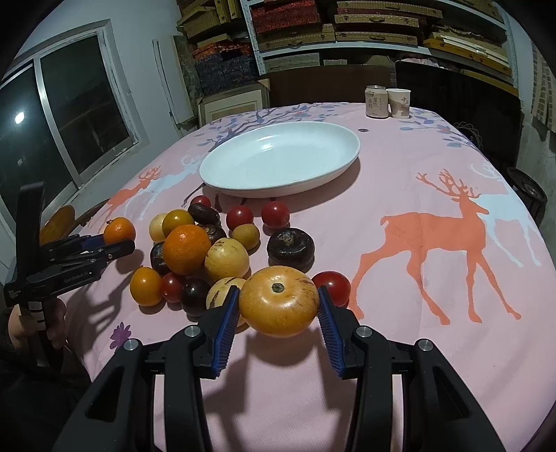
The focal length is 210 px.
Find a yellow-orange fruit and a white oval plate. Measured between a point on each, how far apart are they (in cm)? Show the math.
Yellow-orange fruit: at (278, 301), depth ~ 10.8 cm
White oval plate: at (334, 174), depth ~ 24.0 cm
Gap in the image plane ~ 12.6 cm
Depth gap = 24.0 - 10.8 = 13.2 cm
Total distance = sqrt(gap in the image plane**2 + depth gap**2) = sqrt(12.6**2 + 13.2**2) = 18.2 cm
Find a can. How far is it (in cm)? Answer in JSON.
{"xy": [376, 102], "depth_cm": 44.1}
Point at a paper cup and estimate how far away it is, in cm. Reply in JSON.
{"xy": [400, 103], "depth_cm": 42.3}
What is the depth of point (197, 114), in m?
1.523
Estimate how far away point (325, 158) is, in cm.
31.8
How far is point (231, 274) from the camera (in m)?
0.172
